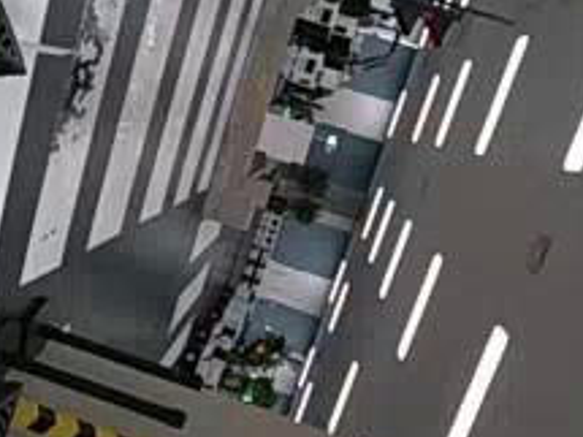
The picture puts the surface at column 513, row 289 at a depth of 14.3 feet.
A straight line from the surface at column 153, row 299 to the surface at column 440, row 17 would be 13.4 feet long.
The surface at column 153, row 299 has a depth from the camera of 18.4 feet.
The surface at column 532, row 28 sits 20.1 feet from the camera.
